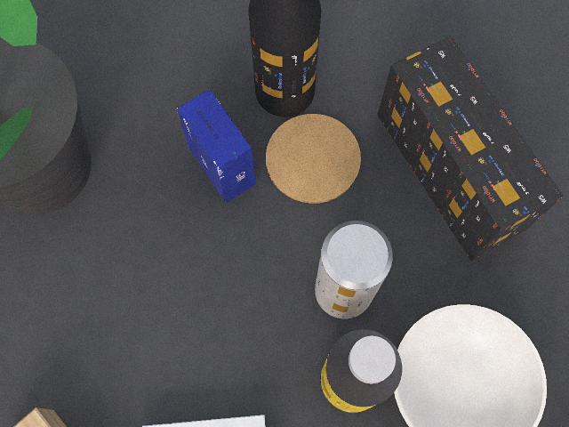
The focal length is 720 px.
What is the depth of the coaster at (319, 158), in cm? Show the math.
Actual size ≈ 9.1 cm
Edge pixels: (266, 158), (360, 158)
Size in pixels = 360 - 266 = 94 px
Depth = focal length * actual size / size in pixels = 720 * 9.1 / 94 = 69.7 cm
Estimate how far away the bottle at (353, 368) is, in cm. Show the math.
Actual size ≈ 5.2 cm
Edge pixels: (328, 356), (394, 389)
Size in pixels = sqrt((394 - 328)^2 + (389 - 356)^2) = 74 px
Depth = focal length * actual size / size in pixels = 720 * 5.2 / 74 = 50.6 cm
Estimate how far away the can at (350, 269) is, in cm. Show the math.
Actual size ≈ 4.9 cm
Edge pixels: (319, 263), (385, 276)
Size in pixels = sqrt((385 - 319)^2 + (276 - 263)^2) = 67 px
Depth = focal length * actual size / size in pixels = 720 * 4.9 / 67 = 52.7 cm
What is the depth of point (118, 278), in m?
0.66
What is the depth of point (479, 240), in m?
0.62
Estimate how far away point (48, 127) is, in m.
0.57
